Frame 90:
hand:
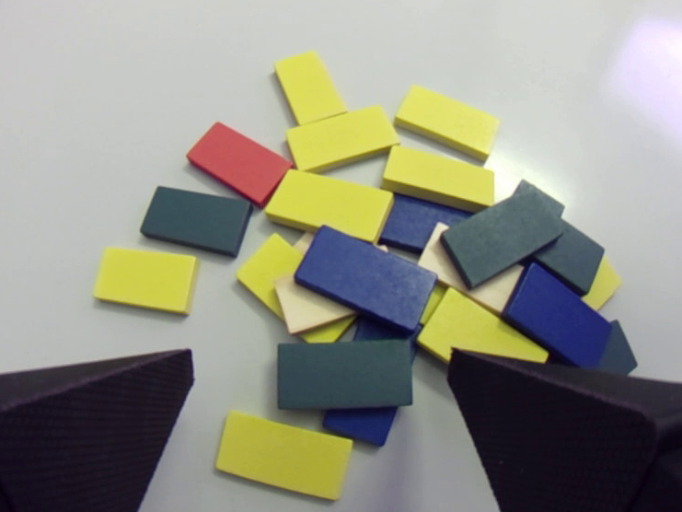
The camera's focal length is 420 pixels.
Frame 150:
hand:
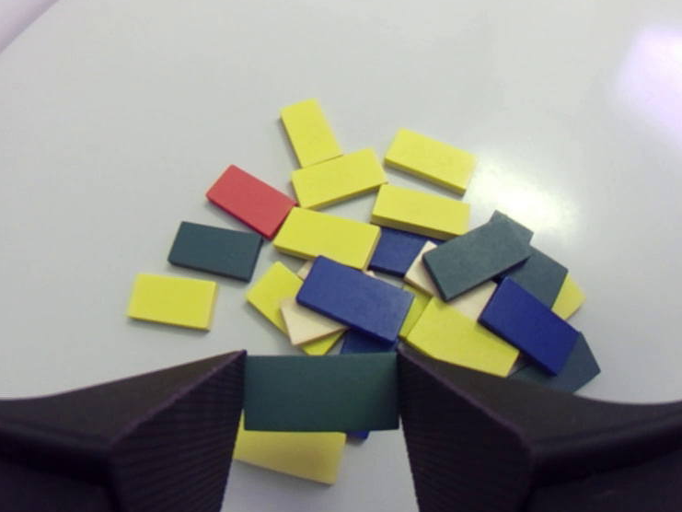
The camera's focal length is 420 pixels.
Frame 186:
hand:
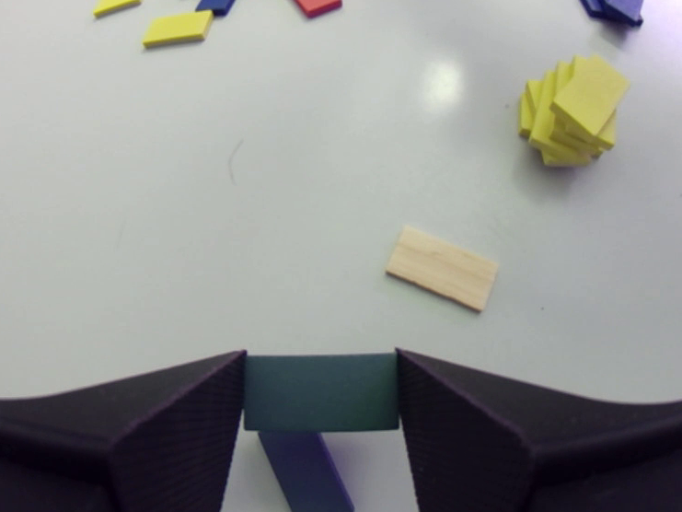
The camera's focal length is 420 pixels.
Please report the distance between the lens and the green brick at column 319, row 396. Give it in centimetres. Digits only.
12.9
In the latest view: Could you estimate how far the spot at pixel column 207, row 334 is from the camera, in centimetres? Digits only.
16.0
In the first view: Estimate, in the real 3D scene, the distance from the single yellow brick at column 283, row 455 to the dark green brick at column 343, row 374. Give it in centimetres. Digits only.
3.3
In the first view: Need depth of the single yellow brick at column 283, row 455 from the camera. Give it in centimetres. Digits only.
12.3
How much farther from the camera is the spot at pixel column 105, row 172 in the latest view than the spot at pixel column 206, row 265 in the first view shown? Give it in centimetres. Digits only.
3.8
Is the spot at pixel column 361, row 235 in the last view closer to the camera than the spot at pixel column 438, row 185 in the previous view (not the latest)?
yes
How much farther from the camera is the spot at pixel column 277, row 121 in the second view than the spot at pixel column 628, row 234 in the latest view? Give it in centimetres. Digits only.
6.2
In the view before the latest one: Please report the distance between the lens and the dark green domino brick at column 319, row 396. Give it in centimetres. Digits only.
13.0
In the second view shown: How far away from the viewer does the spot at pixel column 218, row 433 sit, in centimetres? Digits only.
10.3
